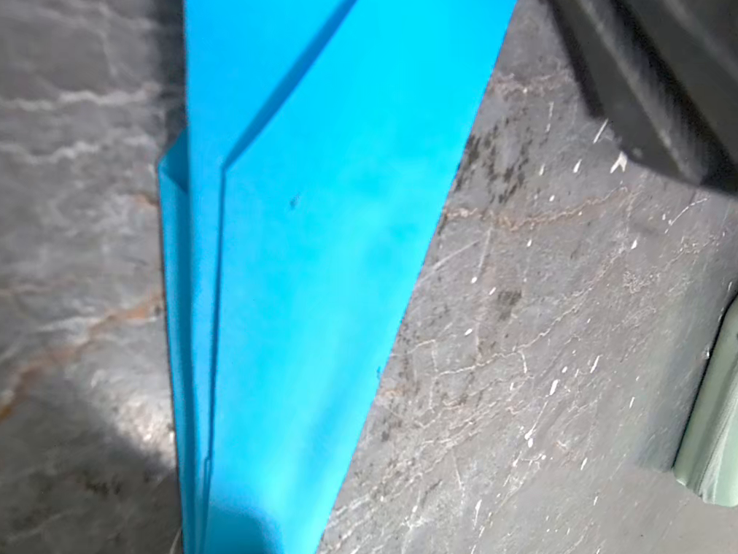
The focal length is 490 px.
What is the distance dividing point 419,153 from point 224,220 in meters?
0.041

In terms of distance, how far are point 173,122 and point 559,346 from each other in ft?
0.512

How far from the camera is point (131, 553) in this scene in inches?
2.68

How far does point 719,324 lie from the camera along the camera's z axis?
0.409m

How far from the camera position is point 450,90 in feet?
0.311

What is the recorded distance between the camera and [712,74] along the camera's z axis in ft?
0.318

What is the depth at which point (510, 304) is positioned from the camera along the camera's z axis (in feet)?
0.473

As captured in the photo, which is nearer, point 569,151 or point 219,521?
point 219,521

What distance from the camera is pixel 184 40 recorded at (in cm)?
5.7

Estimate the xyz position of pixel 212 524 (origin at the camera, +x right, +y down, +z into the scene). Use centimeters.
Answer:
(-2.6, 3.9, 7.7)

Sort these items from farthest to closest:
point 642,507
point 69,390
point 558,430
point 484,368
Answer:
1. point 642,507
2. point 558,430
3. point 484,368
4. point 69,390

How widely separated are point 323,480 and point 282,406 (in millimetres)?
23

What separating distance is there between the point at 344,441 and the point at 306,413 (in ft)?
0.048

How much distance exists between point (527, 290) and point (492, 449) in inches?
1.96

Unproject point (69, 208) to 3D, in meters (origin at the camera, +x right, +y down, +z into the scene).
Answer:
(-0.034, -0.007, 0.051)

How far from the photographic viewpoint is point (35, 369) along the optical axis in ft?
0.168

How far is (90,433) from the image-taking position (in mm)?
58

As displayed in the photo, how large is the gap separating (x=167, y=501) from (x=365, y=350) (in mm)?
44

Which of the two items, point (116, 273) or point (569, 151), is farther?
point (569, 151)

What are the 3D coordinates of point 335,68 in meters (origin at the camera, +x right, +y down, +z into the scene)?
(-0.006, -0.028, 0.073)

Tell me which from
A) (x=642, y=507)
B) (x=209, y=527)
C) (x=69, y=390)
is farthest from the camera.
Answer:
(x=642, y=507)

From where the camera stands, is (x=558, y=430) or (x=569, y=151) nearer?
(x=569, y=151)

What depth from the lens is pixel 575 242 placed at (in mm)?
165
